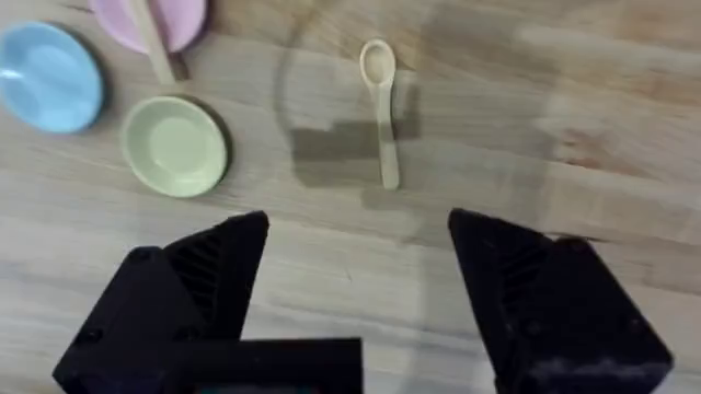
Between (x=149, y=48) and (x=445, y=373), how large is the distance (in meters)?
0.38

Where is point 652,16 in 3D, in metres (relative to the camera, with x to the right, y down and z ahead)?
(0.197, -0.116, 0.265)

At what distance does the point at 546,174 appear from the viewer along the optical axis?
0.31 m

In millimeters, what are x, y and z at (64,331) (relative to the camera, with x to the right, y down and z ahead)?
(-287, 138, 394)

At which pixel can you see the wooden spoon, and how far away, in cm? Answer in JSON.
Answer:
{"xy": [381, 104], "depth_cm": 29.0}

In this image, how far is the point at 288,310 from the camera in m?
0.37

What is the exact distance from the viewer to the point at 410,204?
0.32m

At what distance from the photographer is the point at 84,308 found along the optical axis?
38.1 centimetres

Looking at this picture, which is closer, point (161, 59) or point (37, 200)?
point (161, 59)

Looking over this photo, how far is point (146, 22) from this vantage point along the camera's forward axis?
27.0 cm

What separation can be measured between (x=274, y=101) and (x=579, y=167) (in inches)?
9.26

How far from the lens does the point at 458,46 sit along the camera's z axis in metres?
0.28

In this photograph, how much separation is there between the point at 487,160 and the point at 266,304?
9.11 inches

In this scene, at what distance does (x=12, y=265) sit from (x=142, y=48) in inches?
9.87

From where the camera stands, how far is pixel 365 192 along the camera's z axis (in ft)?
1.05

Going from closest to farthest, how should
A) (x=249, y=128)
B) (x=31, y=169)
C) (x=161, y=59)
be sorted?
1. (x=161, y=59)
2. (x=249, y=128)
3. (x=31, y=169)

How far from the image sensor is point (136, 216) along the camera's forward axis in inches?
13.34

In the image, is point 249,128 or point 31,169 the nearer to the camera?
point 249,128
